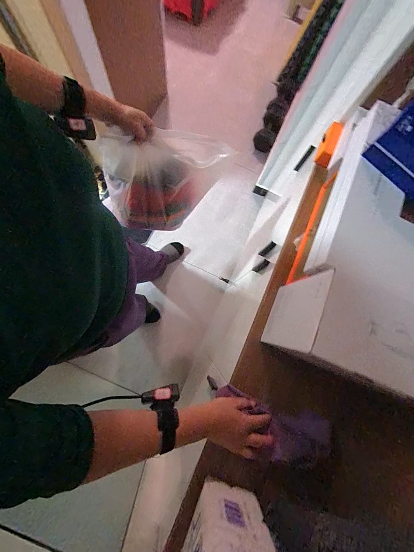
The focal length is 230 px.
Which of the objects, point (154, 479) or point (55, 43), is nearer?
point (154, 479)

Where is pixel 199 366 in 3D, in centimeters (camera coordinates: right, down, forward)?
(-4.3, 48.6, 123.0)

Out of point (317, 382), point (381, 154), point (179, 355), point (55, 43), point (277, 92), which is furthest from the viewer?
point (277, 92)

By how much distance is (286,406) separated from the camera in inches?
19.82

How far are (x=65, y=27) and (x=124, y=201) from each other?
637mm

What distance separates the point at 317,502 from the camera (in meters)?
0.40

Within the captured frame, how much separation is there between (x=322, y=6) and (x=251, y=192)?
112.1cm

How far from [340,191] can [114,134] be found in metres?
0.48

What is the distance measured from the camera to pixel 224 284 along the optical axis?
1.36 meters

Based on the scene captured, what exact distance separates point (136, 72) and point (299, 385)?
2.00 metres

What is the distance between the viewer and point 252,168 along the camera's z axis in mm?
1563

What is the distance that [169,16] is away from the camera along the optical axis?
173.9 centimetres

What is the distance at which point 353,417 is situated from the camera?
44.9 centimetres

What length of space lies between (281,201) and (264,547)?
4.733 feet

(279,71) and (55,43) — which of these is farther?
(279,71)

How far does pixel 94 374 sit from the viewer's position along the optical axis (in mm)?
1187

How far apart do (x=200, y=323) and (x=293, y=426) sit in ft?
2.82

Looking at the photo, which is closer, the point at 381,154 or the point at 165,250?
the point at 381,154

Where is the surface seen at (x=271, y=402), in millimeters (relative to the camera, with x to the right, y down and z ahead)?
(144, 284, 515)

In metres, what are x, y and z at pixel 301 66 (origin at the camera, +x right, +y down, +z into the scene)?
(0.640, -1.419, 1.554)

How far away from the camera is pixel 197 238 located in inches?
56.71

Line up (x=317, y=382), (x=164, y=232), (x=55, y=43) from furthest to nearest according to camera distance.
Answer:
(x=164, y=232), (x=55, y=43), (x=317, y=382)

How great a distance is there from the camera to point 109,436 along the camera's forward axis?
13.94 inches
